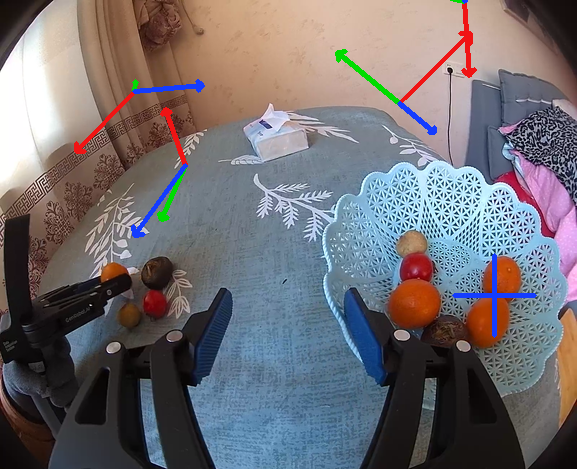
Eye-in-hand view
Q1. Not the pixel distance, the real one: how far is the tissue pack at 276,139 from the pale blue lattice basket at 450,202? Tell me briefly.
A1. My estimate is 11 in.

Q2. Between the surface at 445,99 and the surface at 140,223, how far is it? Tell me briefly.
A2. Best guess: 60 in.

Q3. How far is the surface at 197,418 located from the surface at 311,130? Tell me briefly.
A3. Roughly 20 in.

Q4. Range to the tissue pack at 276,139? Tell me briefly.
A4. Roughly 14 in.

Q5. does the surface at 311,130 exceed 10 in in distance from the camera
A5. yes

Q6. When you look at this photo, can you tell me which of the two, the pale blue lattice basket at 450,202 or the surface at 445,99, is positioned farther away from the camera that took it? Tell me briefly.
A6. The surface at 445,99 is farther.

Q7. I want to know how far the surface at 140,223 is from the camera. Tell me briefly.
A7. About 13 in from the camera.

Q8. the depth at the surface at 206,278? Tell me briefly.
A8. 8 in or so.

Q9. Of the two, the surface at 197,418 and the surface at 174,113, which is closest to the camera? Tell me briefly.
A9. The surface at 197,418, by the look of it.

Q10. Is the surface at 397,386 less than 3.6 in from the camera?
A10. yes

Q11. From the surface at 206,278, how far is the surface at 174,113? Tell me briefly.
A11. I'd say 44 in.

